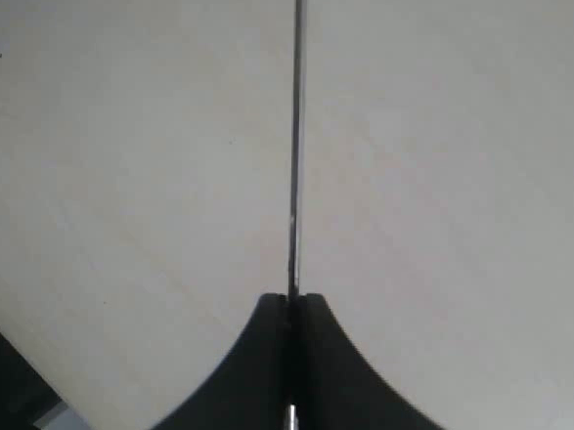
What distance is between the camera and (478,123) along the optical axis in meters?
0.264

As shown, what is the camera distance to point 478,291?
0.863 feet

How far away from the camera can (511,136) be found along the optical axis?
26.5 cm

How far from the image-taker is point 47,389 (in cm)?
24.1

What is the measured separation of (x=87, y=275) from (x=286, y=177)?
111 millimetres

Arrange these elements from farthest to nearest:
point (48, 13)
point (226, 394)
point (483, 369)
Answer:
point (483, 369) > point (48, 13) > point (226, 394)

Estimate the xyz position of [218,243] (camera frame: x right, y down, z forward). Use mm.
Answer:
(-35, 15, 249)

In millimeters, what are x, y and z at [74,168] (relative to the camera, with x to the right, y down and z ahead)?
(-106, -23, 242)

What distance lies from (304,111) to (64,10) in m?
0.132

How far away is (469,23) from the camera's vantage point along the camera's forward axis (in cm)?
26.3

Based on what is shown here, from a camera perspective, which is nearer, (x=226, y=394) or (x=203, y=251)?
(x=226, y=394)

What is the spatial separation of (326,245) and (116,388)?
12.6 cm

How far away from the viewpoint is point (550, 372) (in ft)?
0.876

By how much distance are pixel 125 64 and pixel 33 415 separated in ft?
0.586

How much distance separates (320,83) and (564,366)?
0.668ft

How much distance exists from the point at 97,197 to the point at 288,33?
13.1cm

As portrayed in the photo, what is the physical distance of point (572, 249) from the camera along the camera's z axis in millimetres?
269

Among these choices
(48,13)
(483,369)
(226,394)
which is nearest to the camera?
(226,394)

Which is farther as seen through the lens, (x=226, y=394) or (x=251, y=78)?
(x=251, y=78)

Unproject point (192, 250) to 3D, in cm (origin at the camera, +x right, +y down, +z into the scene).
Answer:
(-4.8, 1.8, 24.7)

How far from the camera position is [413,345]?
0.850ft

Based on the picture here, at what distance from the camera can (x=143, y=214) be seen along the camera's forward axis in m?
0.245

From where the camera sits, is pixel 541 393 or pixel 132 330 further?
pixel 541 393
